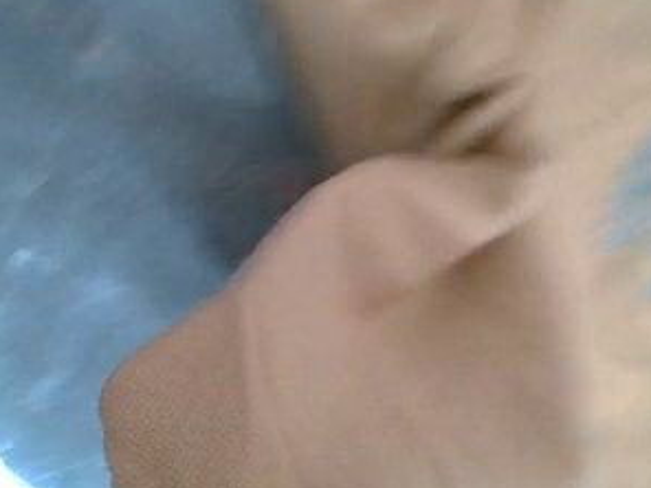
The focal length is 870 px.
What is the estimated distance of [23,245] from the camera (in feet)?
0.527

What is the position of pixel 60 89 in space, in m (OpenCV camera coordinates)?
(-0.049, -0.029, 0.155)

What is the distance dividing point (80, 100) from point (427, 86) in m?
0.068

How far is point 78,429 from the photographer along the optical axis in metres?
0.175

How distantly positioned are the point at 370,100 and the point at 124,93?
0.159 feet

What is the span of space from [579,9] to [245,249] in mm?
82

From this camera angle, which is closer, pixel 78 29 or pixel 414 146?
pixel 78 29

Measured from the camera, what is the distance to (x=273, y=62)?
168 millimetres

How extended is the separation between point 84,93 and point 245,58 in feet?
0.104

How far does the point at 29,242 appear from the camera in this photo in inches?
6.34

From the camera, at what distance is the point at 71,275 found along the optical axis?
16.6cm

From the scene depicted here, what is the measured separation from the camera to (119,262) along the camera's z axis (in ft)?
0.552

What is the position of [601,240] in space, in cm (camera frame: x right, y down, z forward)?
(5.7, -0.1, 19.2)

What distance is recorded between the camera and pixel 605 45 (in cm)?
18.3

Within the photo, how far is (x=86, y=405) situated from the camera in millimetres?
174

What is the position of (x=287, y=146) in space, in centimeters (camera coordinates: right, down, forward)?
(-0.8, -2.0, 17.3)

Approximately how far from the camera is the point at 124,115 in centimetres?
16.1

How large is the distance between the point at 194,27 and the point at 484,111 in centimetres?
5.9

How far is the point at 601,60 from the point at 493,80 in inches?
0.97
